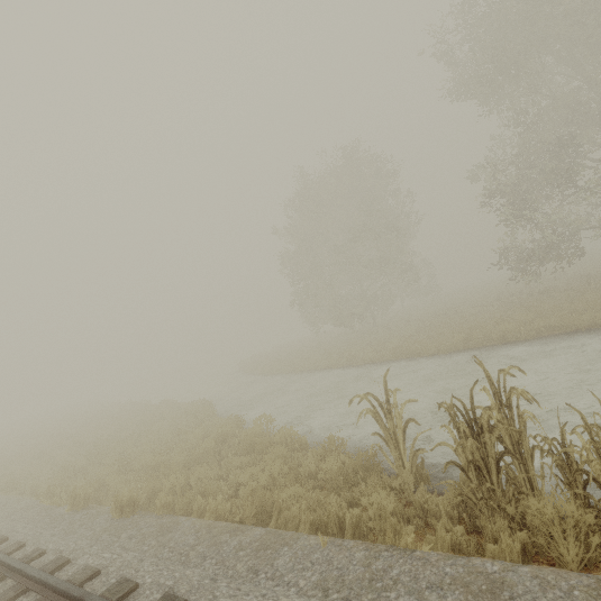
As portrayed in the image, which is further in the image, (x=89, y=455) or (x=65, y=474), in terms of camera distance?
(x=89, y=455)

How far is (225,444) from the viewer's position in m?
11.0

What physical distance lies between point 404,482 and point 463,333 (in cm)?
1093

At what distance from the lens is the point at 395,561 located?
12.6ft

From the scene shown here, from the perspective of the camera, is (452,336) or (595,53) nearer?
(452,336)

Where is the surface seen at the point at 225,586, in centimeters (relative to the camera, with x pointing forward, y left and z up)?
(408, 83, -312)

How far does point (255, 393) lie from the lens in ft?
66.5

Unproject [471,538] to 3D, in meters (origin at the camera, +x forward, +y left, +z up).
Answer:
(4.17, -1.91, -2.65)

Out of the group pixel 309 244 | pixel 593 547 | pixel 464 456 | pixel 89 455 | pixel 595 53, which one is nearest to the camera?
pixel 593 547

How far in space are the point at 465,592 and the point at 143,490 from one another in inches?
278

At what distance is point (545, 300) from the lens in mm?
18054

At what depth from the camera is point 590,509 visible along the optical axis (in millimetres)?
3903

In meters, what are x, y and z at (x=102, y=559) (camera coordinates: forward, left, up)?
(5.39, 2.87, -3.75)

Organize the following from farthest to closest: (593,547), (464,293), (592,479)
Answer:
(464,293) → (592,479) → (593,547)

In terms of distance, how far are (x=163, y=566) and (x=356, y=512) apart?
2.66 m

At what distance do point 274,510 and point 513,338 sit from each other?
12063 mm

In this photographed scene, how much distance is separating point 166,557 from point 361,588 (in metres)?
3.05

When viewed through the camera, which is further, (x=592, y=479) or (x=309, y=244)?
(x=309, y=244)

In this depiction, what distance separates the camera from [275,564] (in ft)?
14.3

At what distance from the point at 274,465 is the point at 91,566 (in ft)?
10.4

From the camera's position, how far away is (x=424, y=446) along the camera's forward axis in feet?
25.3

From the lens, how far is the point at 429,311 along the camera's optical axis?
98.3 ft

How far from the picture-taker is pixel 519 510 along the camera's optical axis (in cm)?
422
